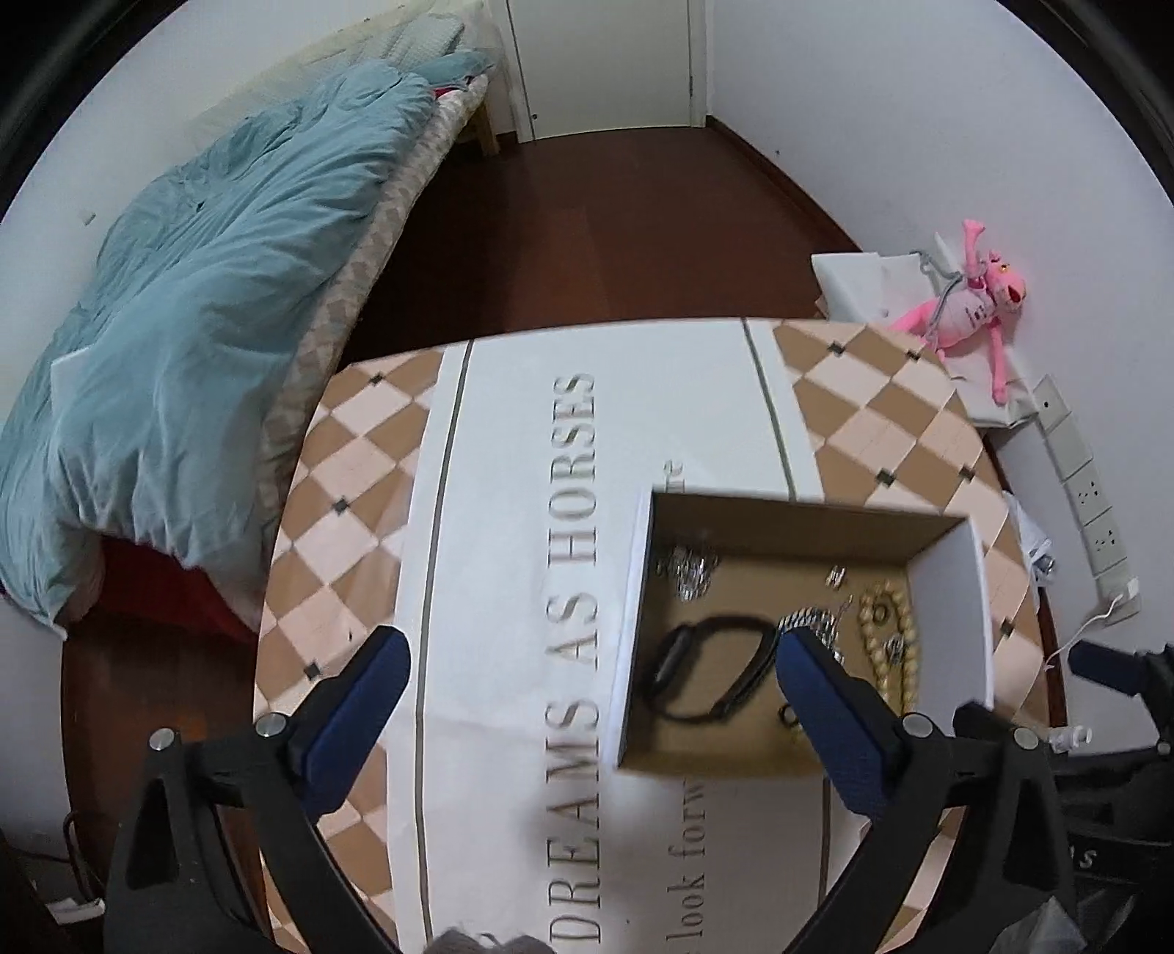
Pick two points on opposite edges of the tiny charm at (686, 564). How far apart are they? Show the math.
Physical span ~ 2.5 cm
Edge pixels: (675, 590), (693, 549)
Apparent span = sqrt((693 - 675)**2 + (590 - 549)**2) = 45 px
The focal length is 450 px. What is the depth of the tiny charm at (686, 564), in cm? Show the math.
Distance = focal length * physical span / apparent span = 450 * 2.5 / 45 = 25.0 cm
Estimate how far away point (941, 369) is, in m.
0.299
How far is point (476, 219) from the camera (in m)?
1.301
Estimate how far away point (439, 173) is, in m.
1.601
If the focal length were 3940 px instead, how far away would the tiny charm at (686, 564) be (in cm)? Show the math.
Distance = focal length * physical span / apparent span = 3940 * 2.5 / 45 = 218.9 cm
